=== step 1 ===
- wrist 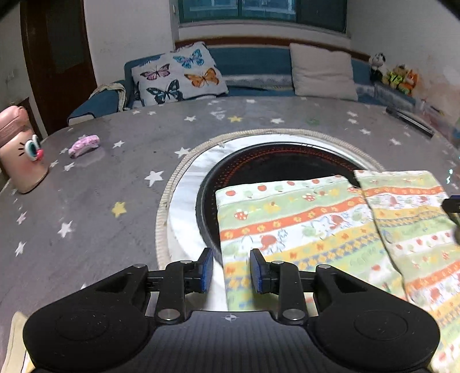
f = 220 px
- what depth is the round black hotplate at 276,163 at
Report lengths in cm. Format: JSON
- {"result_cm": 27.1}
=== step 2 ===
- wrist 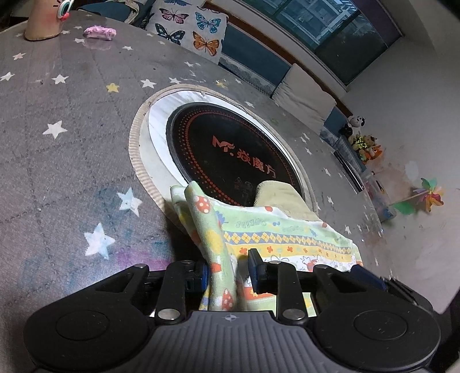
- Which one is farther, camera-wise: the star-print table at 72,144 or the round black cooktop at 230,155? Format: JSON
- {"result": "round black cooktop"}
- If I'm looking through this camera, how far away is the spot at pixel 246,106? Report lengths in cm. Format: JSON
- {"result_cm": 41.0}
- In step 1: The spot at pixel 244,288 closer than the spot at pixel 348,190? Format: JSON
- {"result": true}
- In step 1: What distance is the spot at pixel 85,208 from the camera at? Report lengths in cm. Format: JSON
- {"result_cm": 21.7}
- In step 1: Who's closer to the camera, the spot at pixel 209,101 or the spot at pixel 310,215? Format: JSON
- {"result": "spot at pixel 310,215"}
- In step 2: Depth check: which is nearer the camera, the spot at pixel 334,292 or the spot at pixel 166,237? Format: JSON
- {"result": "spot at pixel 334,292"}
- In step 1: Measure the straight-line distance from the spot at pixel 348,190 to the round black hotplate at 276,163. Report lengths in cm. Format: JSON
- {"result_cm": 9.9}
